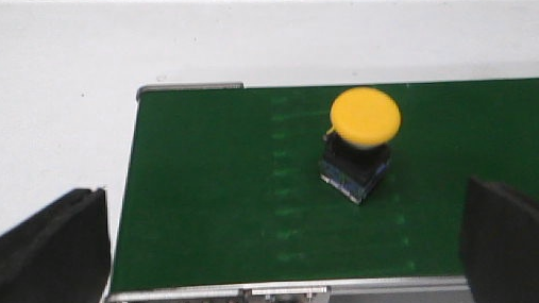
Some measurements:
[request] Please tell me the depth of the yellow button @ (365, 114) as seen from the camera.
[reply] I'd estimate 0.300m.
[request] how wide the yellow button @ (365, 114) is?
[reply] Probably around 0.039m.
